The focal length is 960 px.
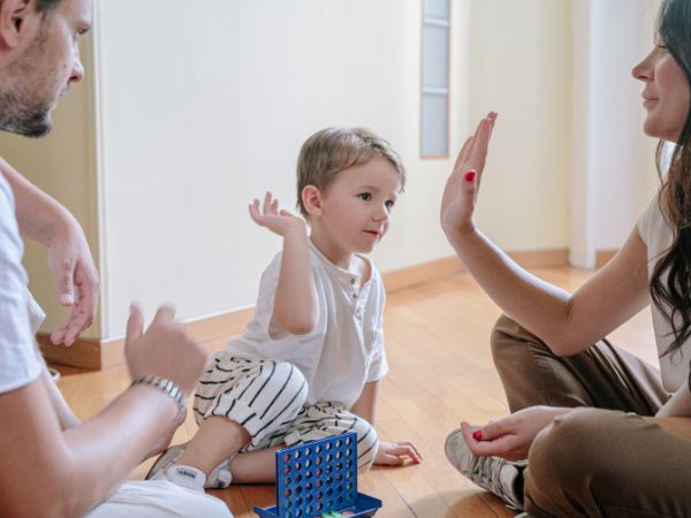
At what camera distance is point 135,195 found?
273 cm

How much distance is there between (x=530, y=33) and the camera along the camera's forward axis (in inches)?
189

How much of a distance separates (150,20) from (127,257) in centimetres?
68

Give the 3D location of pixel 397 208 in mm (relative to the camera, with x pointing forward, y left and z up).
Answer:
(4133, -226, 216)

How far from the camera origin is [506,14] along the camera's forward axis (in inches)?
187

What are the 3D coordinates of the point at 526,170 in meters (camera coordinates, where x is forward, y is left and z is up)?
(4.95, -0.94, 0.45)

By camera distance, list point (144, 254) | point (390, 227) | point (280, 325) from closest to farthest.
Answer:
point (280, 325)
point (144, 254)
point (390, 227)

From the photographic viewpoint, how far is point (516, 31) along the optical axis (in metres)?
4.79

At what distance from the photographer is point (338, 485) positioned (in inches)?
59.5

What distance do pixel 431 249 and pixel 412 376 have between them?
76.9 inches

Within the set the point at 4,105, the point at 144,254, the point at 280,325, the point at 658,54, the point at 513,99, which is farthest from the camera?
the point at 513,99

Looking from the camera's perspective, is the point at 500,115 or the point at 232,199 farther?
the point at 500,115

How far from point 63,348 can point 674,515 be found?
76.9 inches

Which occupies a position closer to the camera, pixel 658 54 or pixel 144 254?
pixel 658 54

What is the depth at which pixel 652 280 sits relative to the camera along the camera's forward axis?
4.47ft

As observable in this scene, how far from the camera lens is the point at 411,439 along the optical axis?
6.65ft

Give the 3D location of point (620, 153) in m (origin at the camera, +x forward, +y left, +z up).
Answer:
(4.91, -1.41, 0.54)

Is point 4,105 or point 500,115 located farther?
point 500,115

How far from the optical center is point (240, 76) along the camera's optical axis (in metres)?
3.11

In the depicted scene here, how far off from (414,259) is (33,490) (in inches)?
141

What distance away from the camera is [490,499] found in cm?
167

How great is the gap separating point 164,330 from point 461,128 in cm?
390

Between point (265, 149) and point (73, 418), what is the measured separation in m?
2.03
